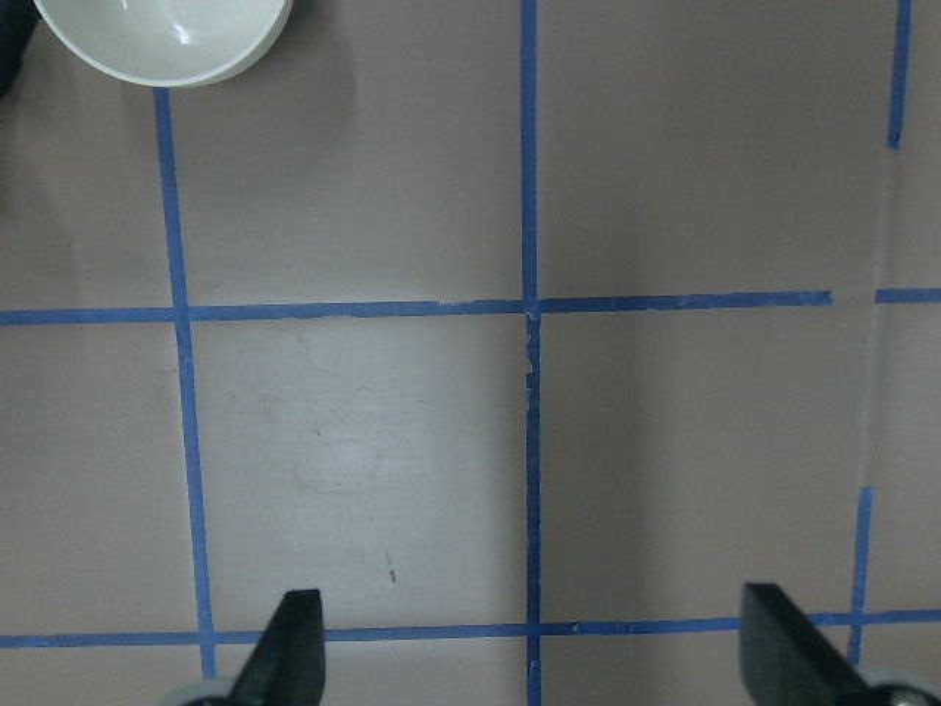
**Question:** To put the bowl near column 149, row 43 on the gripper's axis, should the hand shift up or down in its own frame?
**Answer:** up

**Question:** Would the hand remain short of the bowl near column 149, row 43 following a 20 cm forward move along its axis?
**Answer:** Yep

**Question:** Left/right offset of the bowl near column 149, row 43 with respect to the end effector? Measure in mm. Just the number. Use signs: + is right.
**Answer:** -219

